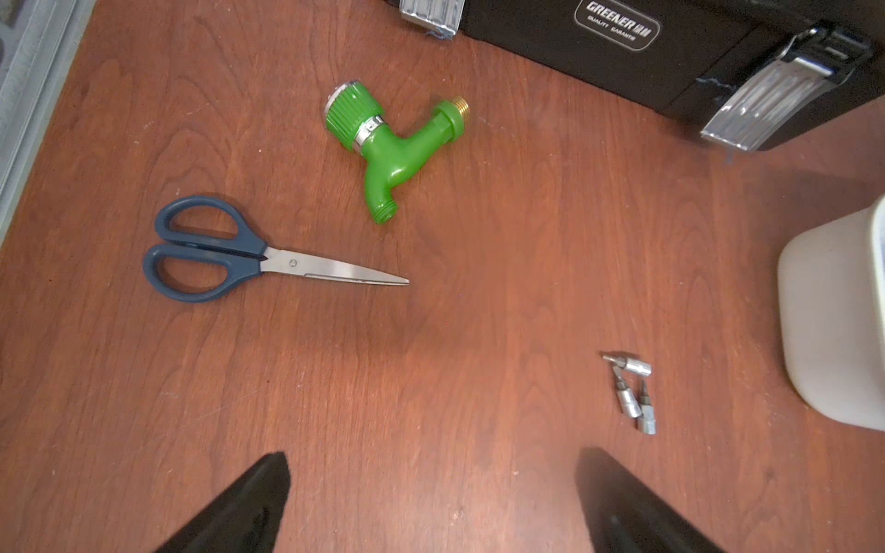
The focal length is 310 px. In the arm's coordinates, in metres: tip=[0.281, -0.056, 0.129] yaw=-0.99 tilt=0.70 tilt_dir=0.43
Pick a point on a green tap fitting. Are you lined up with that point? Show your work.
Green tap fitting: pixel (394, 156)
Spot straight below the gripper: (413, 406)
Offset right in the picture ≈ -0.017 m
Offset up in the picture ≈ 0.157 m
Picture right, in the arm's axes = (cos(yaw), sin(yaw)) = (cos(-0.99), sin(-0.99)) = (0.549, -0.836)
Picture up, in the arm's axes = (-sin(yaw), cos(yaw)) = (0.836, 0.549)
Move = offset right × picture right + offset up × picture up = -0.017 × (0.549, -0.836) + 0.157 × (0.836, 0.549) = (0.122, 0.100) m
Goal = tip + move = (0.281, -0.056) + (0.122, 0.100) = (0.403, 0.044) m
Distance to move = √(0.122² + 0.100²) = 0.158 m
Lined up (within 0.02 m)? 0.158 ≥ 0.02, so no
